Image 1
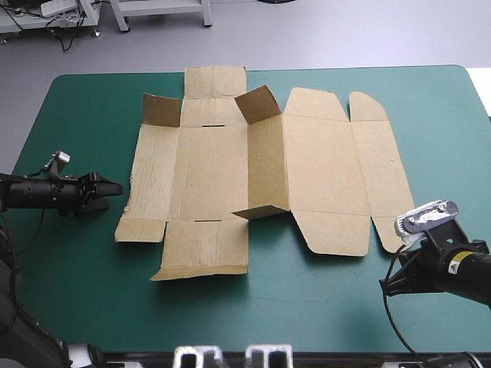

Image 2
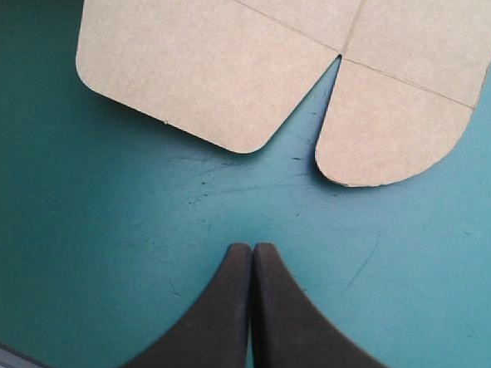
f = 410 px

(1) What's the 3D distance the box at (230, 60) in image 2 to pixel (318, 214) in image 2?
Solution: approximately 12.2 centimetres
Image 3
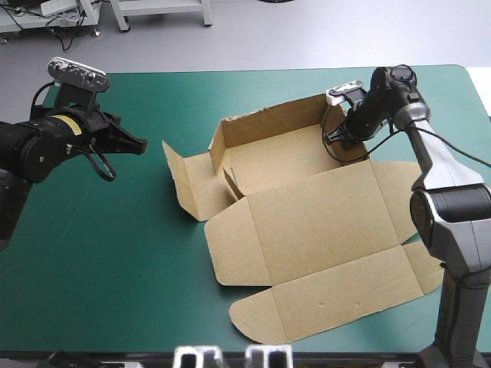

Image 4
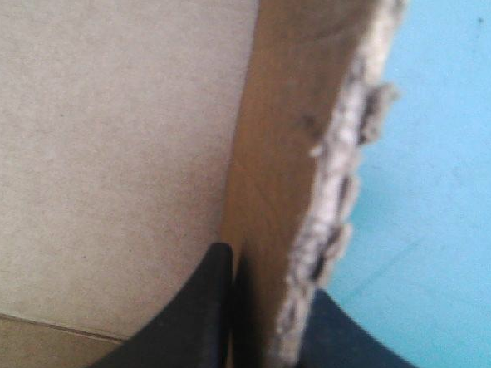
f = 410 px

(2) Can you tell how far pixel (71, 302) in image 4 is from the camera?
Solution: approximately 18.3 centimetres
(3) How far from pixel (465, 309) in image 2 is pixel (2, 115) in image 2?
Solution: approximately 33.9 centimetres
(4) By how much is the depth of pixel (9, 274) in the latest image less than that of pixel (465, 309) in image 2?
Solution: 9.8 centimetres
